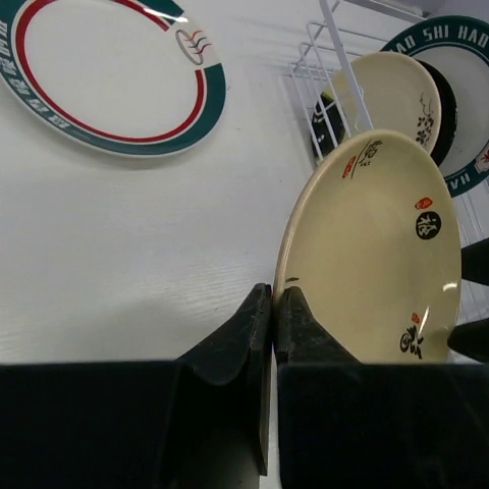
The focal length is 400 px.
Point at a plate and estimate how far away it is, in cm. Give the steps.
Location: (123, 75)
Opposite edges: (3, 78), (224, 78)
Apparent size = 224 − 3 = 221 px
True size ≈ 19.1 cm
Distance from the camera = focal length × true size ÷ apparent size = 400 × 19.1 ÷ 221 = 34.6 cm
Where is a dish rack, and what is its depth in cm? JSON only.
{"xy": [311, 71], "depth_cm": 52.3}
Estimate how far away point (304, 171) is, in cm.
46.1
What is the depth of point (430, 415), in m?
0.031
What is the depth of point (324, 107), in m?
0.447
